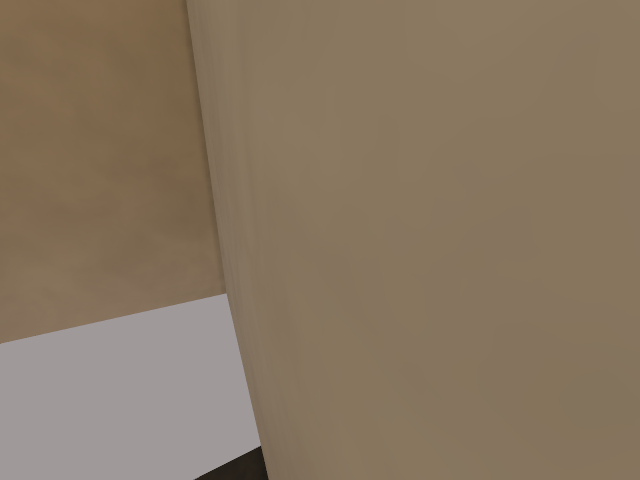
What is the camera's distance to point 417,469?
128 mm

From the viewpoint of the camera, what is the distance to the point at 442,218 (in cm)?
9.3

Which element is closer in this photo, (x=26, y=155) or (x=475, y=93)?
(x=475, y=93)

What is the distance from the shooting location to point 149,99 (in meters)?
1.416

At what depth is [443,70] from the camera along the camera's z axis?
85 millimetres

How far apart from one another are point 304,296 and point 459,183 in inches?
7.76

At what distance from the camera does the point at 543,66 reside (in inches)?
2.41

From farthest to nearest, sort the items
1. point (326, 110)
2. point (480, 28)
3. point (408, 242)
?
point (326, 110) > point (408, 242) > point (480, 28)

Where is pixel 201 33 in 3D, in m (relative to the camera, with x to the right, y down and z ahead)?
(-0.416, -0.725, 0.836)

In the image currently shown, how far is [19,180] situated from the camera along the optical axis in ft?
4.256

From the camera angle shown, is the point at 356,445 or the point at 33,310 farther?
the point at 33,310

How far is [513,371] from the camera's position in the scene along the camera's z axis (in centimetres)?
7.8

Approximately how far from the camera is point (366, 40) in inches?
4.61

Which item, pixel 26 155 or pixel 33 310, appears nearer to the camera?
pixel 26 155

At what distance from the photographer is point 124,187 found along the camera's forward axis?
150.9cm

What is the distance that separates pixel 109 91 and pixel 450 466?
6.476ft

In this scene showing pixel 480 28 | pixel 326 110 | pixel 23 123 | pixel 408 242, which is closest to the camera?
pixel 480 28

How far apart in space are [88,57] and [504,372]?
79.03 inches

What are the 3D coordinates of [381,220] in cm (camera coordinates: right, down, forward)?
(3.3, -1.0, 12.6)

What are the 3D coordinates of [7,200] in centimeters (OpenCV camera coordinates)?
(-171.2, -21.6, 130.3)

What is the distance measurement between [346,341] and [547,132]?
0.163 meters

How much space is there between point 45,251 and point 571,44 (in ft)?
7.291

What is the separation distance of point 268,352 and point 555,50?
565 millimetres
